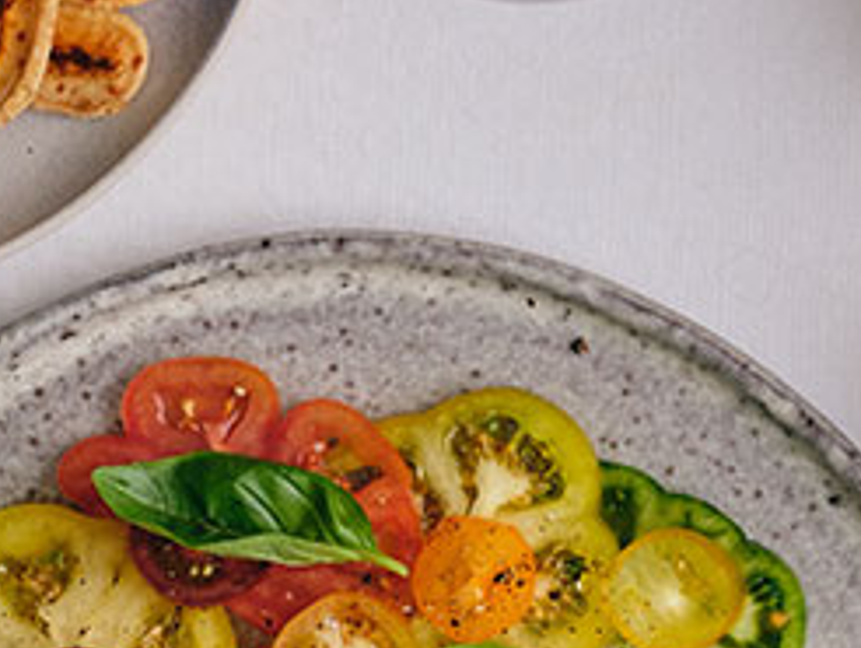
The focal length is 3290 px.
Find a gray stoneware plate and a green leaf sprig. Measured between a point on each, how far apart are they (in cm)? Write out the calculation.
Gray stoneware plate: at (365, 362), depth ≈ 73.3 cm
Green leaf sprig: at (243, 509), depth ≈ 69.5 cm
Difference across the image ≈ 4.5 cm
Depth difference = 73.3 − 69.5 = 3.8 cm
Total distance = √(difference across the image² + depth difference²) = √(4.5² + 3.8²) = 5.9 cm
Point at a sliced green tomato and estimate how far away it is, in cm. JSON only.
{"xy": [19, 625], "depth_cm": 71.9}
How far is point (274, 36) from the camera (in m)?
0.734
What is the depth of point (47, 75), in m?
0.706
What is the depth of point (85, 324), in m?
0.726
